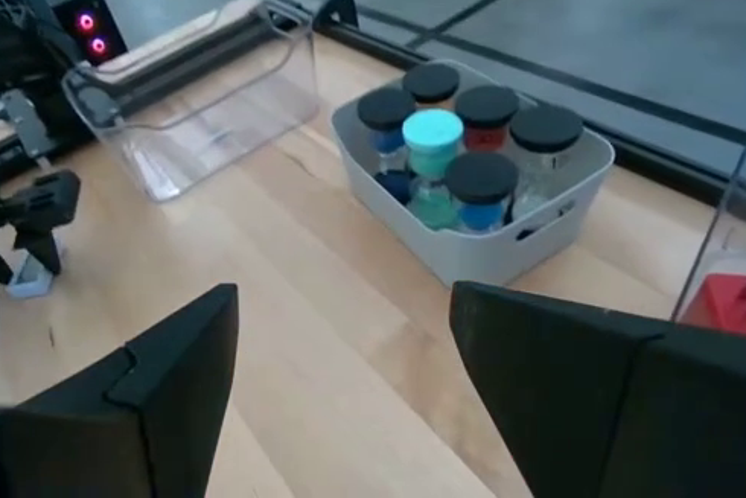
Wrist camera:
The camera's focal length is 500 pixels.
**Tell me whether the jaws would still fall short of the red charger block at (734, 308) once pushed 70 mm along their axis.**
Yes.

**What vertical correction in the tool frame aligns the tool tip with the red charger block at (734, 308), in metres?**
Move the gripper 0.083 m down.

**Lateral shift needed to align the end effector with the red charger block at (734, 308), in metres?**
Should be 0.226 m to the right.

